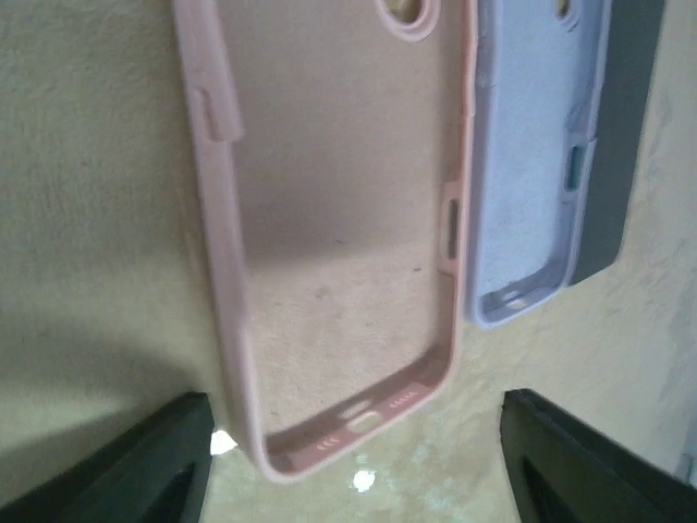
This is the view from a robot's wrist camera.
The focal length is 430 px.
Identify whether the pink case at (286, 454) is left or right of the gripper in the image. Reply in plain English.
The pink case at (286, 454)? left.
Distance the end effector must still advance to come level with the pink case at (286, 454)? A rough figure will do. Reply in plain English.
Estimated 7 millimetres.
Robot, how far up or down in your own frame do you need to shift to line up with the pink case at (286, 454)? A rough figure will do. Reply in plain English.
That's 21 millimetres down, gripper frame.
